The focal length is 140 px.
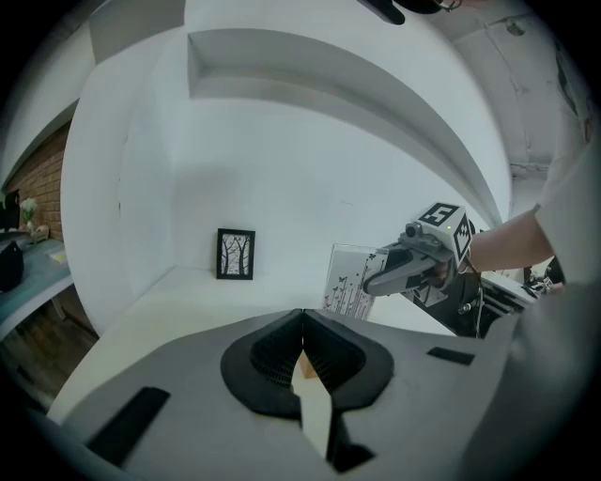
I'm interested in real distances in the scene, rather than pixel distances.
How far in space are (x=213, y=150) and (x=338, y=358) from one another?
509 mm

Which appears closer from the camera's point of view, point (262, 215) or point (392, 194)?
point (262, 215)

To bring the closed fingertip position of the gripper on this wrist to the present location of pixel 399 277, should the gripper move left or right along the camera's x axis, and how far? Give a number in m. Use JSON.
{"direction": "right", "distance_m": 0.116}

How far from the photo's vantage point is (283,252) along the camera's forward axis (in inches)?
18.10

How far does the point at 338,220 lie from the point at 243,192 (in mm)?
319

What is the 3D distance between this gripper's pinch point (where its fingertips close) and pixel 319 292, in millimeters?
340

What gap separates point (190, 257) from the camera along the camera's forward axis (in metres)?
0.391

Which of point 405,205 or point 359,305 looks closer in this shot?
point 359,305

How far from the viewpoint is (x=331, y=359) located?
7.2 centimetres

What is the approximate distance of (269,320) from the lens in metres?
0.087

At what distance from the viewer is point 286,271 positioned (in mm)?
478

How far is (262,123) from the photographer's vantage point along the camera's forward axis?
1.138ft

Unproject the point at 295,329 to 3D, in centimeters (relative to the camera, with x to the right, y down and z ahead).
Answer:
(-0.4, 6.5, 9.3)

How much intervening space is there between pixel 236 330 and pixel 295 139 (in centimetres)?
47.6

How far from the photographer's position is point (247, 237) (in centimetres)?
41.2

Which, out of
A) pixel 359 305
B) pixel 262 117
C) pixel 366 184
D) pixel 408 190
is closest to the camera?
pixel 359 305

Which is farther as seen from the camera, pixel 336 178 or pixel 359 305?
pixel 336 178

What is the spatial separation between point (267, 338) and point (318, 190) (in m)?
0.433

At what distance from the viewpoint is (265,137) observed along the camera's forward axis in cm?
36.1

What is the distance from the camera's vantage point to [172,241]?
36.0cm

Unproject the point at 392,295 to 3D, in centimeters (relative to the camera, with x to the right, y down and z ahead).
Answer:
(32.7, 20.0, 44.3)

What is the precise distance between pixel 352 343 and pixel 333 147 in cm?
50.7

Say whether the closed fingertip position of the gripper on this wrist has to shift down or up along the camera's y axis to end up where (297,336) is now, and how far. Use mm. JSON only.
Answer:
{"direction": "down", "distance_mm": 19}

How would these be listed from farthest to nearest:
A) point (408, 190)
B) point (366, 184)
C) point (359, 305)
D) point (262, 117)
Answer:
point (408, 190), point (366, 184), point (262, 117), point (359, 305)

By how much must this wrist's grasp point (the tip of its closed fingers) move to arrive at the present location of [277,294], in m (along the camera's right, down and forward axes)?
(-0.075, 0.101, 0.274)

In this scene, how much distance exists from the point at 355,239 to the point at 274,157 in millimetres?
392

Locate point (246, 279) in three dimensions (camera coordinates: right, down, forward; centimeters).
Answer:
(-17.1, 12.3, 41.8)
